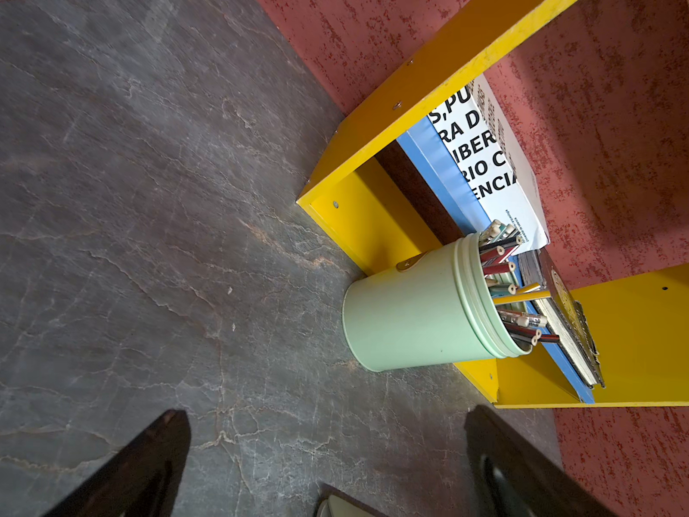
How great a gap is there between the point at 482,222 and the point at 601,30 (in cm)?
28.6

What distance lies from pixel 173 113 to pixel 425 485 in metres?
0.459

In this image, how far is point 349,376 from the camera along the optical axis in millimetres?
313

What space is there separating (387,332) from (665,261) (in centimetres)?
61.8

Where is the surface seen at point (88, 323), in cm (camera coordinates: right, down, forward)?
(-15.8, 3.8, 16.8)

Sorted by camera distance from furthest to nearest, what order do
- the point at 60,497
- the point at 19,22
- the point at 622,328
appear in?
the point at 622,328
the point at 19,22
the point at 60,497

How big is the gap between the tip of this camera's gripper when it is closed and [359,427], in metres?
0.235

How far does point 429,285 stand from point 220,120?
0.261 m

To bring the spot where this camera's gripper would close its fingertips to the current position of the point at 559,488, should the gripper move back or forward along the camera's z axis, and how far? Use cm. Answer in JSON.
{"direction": "back", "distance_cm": 3.0}

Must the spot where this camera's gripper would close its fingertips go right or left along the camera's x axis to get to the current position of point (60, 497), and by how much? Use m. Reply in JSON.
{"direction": "left", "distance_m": 0.140}

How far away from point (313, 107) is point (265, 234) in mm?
237

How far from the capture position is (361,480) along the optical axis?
0.927 feet

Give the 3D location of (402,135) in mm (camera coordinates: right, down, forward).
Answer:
(50, -100, 258)

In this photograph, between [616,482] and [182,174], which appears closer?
[182,174]

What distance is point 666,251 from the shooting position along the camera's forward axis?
562mm

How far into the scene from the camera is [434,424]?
1.307 feet

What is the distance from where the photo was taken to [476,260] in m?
0.243

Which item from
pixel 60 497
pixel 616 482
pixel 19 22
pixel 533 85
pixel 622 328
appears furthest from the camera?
pixel 616 482

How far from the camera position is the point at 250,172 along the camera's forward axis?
0.987 ft

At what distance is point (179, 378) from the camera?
19.5 centimetres

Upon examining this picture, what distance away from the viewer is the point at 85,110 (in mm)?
203

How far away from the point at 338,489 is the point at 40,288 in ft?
0.876

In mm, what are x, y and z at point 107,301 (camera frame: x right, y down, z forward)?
(-155, 26, 179)

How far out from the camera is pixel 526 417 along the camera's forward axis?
2.120 feet

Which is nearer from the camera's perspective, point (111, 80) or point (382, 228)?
point (111, 80)

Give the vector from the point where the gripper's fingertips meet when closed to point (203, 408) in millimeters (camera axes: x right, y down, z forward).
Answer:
(-95, 50, 106)

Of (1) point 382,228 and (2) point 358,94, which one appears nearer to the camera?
(1) point 382,228
